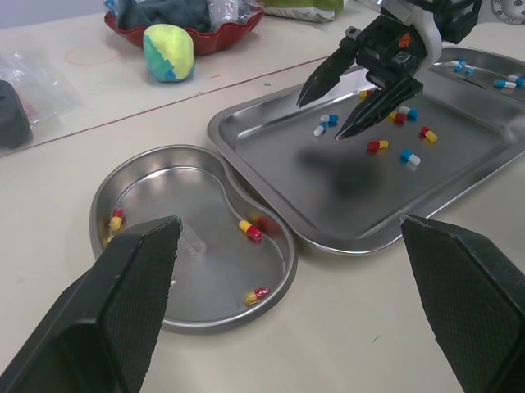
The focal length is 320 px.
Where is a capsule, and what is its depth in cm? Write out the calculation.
Pixel: (250, 229)
Opposite edges: (241, 220), (261, 240)
Span in the image = sqrt((261 - 241)^2 + (240 - 220)^2) = 28 px
Actual span: about 2.2 cm
Depth = focal length * actual span / span in the image = 320 * 2.2 / 28 = 25.1 cm
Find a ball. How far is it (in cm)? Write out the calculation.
Pixel: (168, 45)
Opposite edges: (144, 53), (192, 51)
Span in the image = sqrt((192 - 144)^2 + (53 - 51)^2) = 48 px
Actual span: about 5.8 cm
Depth = focal length * actual span / span in the image = 320 * 5.8 / 48 = 38.7 cm
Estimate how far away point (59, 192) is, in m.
0.27
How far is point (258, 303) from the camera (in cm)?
18.3
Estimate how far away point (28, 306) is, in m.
0.20
